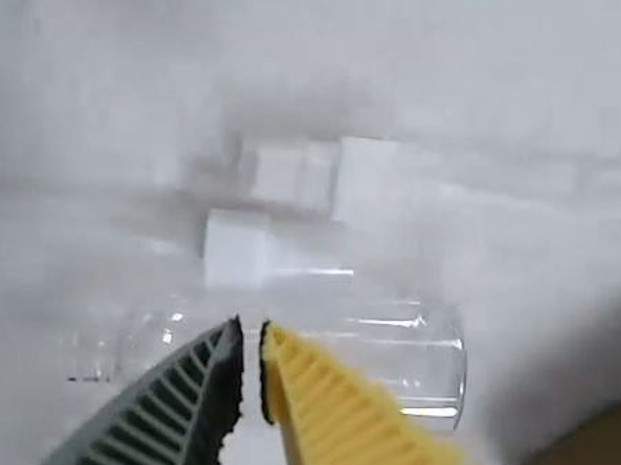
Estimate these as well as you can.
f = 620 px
Q: Give me the range from the camera to pixel 169,350.
A: 21 centimeters
Q: Need the closer of pixel 531,126 and pixel 598,436 to the camera.
A: Pixel 531,126
Q: What's the depth to pixel 173,136?
A: 17 centimeters
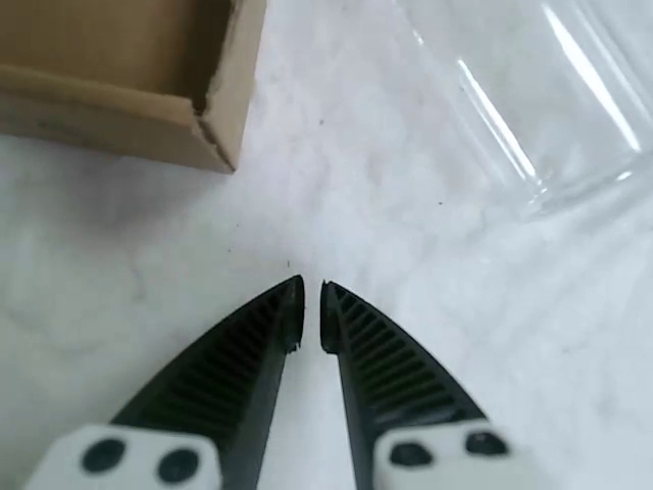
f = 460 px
Q: Give me the range from the camera to pixel 256,114.
A: 18 centimeters
Q: What's the depth to pixel 510,259?
A: 18 centimeters
